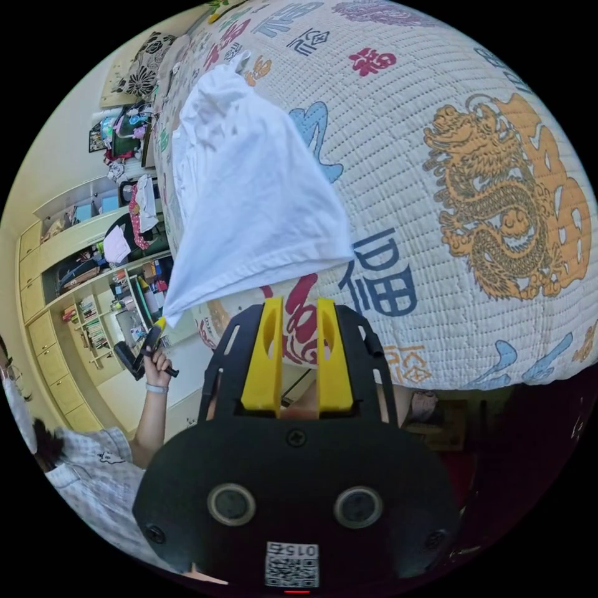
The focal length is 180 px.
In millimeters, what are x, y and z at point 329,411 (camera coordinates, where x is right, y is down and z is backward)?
(11, 40, -59)

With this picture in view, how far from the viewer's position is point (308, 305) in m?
0.248

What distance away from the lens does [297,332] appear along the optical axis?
280mm

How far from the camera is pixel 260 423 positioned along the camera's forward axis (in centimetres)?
5.0

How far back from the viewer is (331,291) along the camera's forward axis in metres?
0.215

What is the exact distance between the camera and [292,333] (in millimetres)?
287

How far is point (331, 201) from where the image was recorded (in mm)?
167

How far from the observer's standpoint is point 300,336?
279 millimetres

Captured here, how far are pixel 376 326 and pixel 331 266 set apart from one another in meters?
0.086

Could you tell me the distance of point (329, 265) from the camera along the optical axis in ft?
0.647

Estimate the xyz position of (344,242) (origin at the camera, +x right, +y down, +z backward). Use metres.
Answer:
(0.046, -0.065, -0.176)

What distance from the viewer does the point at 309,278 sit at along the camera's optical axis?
22.9 centimetres

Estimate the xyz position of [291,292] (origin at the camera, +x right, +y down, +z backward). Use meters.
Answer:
(-0.014, -0.019, -0.258)
